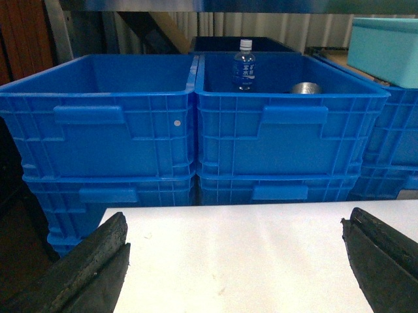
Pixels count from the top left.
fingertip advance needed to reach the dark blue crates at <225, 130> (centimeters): 33
